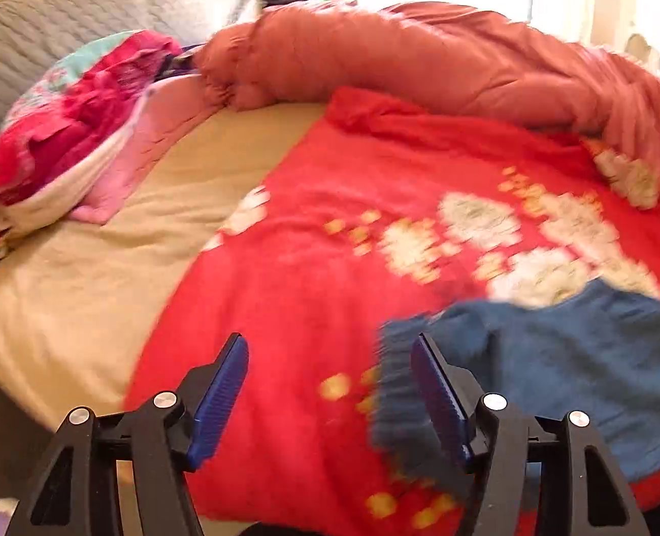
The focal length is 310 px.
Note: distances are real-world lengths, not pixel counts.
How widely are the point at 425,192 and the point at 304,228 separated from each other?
18.2 centimetres

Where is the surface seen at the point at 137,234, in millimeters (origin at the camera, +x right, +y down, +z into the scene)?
(-256, -44, 358)

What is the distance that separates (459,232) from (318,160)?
0.732 feet

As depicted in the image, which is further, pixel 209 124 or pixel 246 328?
pixel 209 124

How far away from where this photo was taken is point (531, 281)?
300 millimetres

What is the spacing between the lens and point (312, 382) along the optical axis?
22.1 centimetres

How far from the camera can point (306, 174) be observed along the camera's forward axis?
16.02 inches

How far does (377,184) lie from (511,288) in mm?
217

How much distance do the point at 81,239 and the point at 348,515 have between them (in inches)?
18.08

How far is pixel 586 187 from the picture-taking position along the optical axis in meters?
0.451

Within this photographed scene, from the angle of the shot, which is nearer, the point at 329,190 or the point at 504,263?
the point at 504,263

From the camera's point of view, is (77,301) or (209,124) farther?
(209,124)

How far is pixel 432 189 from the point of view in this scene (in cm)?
41.4

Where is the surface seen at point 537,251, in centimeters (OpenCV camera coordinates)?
(26.5, -2.0, 33.6)

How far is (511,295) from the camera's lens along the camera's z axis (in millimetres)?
287

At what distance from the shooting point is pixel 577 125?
44.1 cm

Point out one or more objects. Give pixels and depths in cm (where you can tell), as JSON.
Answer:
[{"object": "pants", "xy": [582, 361]}, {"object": "salmon quilt", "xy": [429, 52], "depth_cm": 48.2}, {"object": "beige sheet", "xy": [99, 255], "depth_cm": 32.6}]

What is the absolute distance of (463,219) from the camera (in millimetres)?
374
